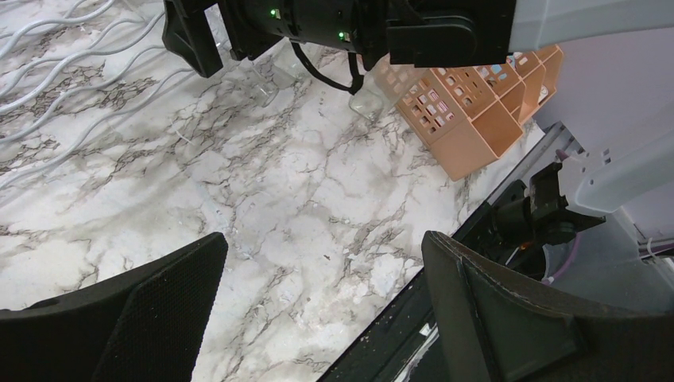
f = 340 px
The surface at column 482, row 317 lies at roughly 0.092 m from the camera.
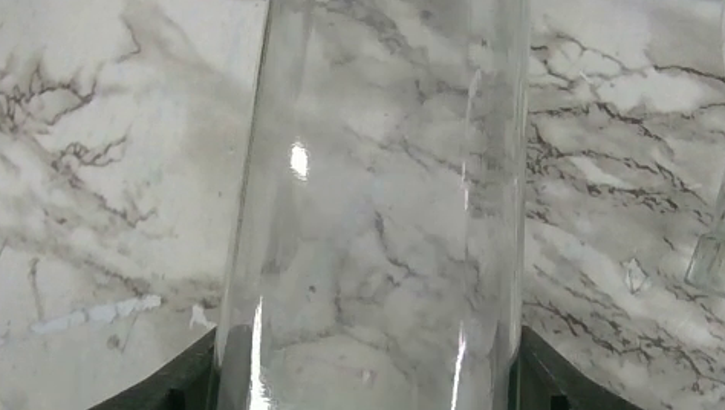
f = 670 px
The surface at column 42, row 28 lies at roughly 0.287 m from the camera.
